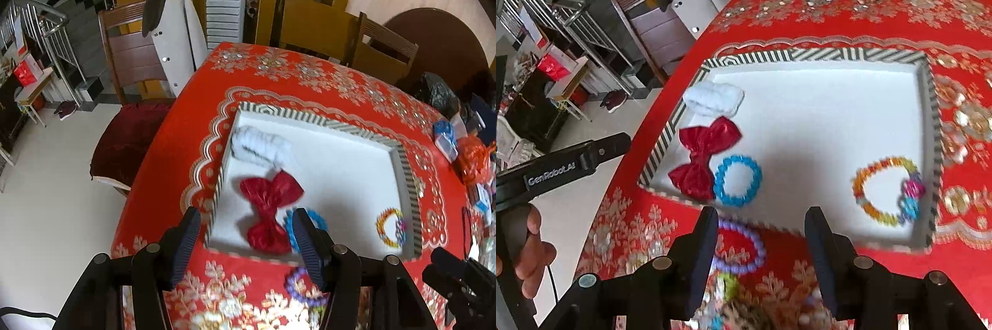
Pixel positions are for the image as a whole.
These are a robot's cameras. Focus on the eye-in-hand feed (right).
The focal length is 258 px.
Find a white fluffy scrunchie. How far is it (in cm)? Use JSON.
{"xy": [715, 97], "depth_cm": 33.7}
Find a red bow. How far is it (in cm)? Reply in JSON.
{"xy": [705, 162], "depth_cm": 31.2}
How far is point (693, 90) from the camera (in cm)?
34.9
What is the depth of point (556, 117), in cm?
254.4
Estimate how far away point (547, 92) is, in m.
2.372
